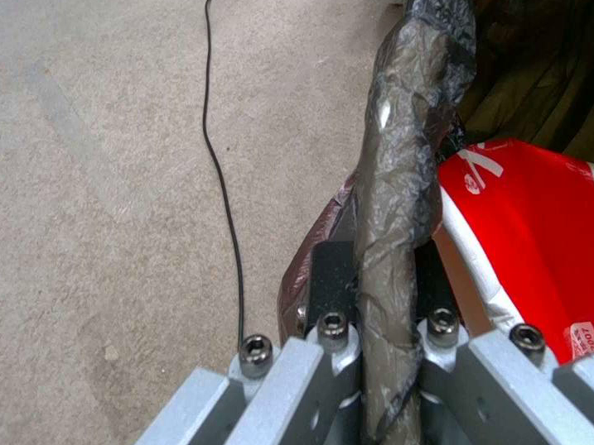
farther from camera: pixel column 244, row 225 or pixel column 390, row 127? Tell me briefly.
Answer: Pixel column 244, row 225 is more distant.
Pixel column 196, row 255 — depth? Roughly is fine. Tell me briefly.
Answer: I'd estimate 0.52 m.
What distance is pixel column 67, row 361 from the camera at? Roughly is fine. Tell me briefly.
Answer: I'd say 0.49 m.
What's the distance from my viewpoint to pixel column 446, row 25? Roughly is fine. Tell me briefly.
Answer: 0.13 m.
